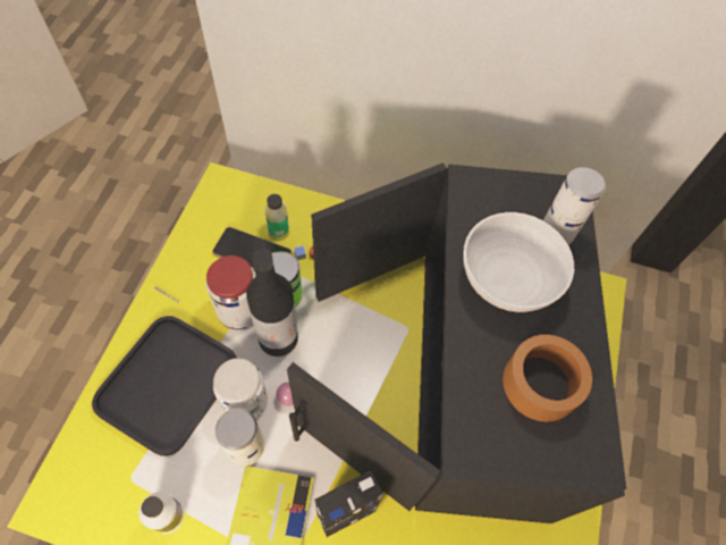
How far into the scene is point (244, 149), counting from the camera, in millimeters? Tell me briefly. Approximately 1436 millimetres.
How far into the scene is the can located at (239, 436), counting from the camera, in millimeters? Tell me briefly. Approximately 931 millimetres.
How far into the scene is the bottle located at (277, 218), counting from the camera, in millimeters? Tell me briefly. Approximately 1178 millimetres.
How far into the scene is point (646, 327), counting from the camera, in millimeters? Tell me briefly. Approximately 2140 millimetres.
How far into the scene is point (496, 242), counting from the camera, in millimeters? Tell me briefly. Approximately 905 millimetres.
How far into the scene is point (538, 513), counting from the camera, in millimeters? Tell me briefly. Approximately 924 millimetres.
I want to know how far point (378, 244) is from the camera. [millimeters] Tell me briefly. About 1099 millimetres from the camera.
